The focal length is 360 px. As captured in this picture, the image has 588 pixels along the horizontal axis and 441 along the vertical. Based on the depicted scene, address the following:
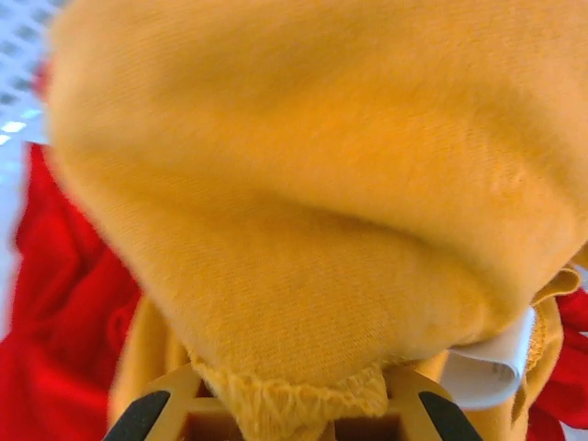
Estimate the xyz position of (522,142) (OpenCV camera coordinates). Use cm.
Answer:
(3.8, -1.3, 5.9)

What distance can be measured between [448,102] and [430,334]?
3.8cm

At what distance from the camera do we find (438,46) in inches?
2.19

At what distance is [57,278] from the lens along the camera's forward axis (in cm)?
16.1

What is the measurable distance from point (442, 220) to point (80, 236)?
0.169m

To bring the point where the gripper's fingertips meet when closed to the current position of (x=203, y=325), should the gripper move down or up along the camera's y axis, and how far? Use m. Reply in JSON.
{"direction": "up", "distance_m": 0.018}

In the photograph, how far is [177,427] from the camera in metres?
0.054

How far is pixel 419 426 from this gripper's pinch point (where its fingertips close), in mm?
44

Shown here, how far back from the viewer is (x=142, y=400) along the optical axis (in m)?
0.061

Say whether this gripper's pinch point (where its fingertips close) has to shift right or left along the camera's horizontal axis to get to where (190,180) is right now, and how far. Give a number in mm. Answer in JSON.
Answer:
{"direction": "left", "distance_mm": 17}

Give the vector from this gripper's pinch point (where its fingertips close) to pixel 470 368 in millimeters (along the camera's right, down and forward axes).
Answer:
(47, 6, 2)

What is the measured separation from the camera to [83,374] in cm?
14.6

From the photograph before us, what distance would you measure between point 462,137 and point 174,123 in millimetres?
46

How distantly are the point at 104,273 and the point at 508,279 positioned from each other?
0.159 m

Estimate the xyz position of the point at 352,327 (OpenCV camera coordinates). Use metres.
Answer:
(0.009, 0.017, 0.055)

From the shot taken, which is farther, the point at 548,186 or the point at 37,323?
the point at 37,323

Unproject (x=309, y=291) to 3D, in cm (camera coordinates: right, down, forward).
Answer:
(0.3, 1.1, 5.6)

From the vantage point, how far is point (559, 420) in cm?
15.2

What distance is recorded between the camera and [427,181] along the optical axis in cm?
5.6

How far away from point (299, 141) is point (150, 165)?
0.081 feet

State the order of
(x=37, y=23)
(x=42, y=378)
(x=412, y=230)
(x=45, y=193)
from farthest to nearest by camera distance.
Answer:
(x=45, y=193)
(x=37, y=23)
(x=42, y=378)
(x=412, y=230)

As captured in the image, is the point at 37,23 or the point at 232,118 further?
the point at 37,23

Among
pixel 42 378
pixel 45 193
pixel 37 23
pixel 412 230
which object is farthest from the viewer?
pixel 45 193

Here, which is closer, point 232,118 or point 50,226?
point 232,118

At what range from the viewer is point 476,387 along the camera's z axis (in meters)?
0.095

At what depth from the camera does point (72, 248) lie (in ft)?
0.548
